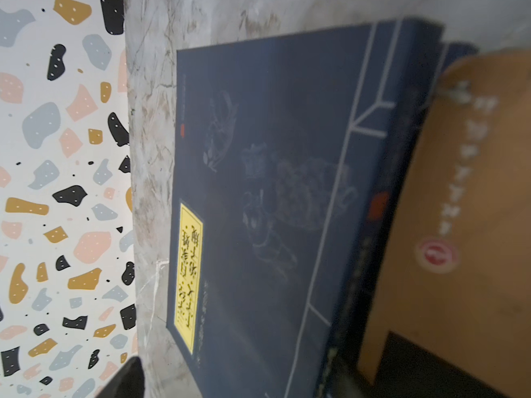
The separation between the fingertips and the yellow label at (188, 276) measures 8 centimeters.
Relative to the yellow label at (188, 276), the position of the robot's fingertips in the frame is lower.
